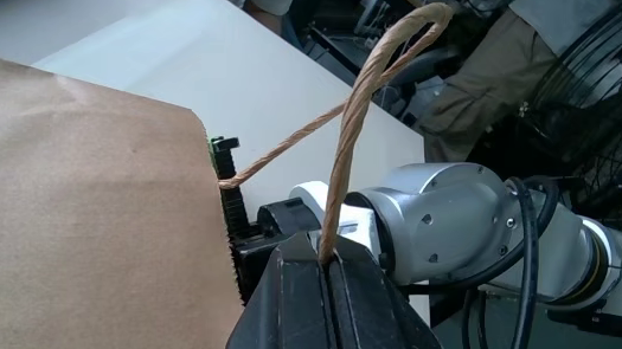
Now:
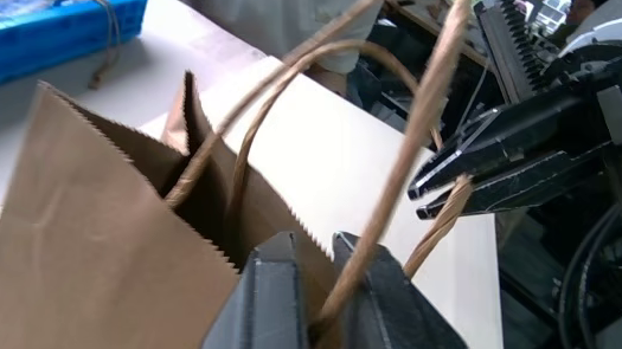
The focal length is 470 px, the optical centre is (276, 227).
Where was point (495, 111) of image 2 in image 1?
moved
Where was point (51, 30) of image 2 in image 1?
out of view
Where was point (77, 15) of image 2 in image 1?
out of view
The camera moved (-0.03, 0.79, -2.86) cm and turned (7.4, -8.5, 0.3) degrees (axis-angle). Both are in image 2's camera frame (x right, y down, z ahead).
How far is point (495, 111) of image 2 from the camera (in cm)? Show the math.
Match in image 1: it moved, so can't triangulate
Depth by eye ≈ 14.8 cm
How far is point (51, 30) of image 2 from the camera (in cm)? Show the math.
Match in image 1: out of view, so can't triangulate
Depth by eye ≈ 38.6 cm
